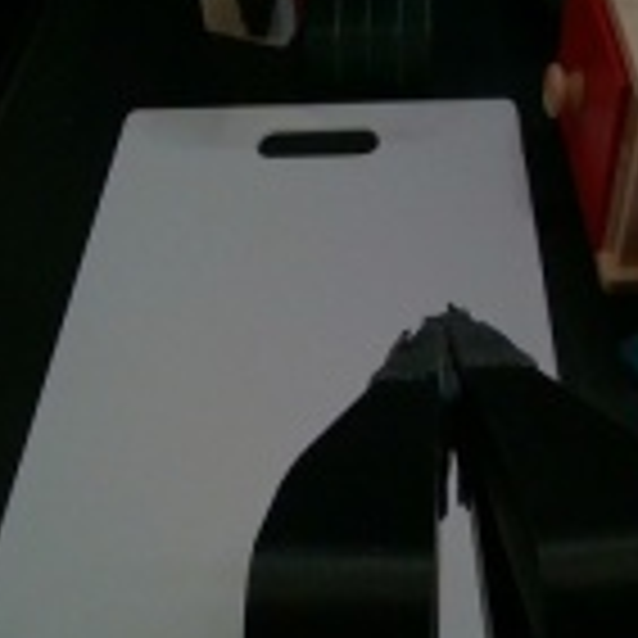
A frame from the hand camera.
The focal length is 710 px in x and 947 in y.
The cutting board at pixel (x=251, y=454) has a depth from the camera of 343 millimeters.
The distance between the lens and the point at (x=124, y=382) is 375 millimeters.
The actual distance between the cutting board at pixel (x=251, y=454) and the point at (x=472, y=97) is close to 255 millimeters.
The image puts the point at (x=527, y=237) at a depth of 400 millimeters.
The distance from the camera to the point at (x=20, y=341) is 400 millimeters.
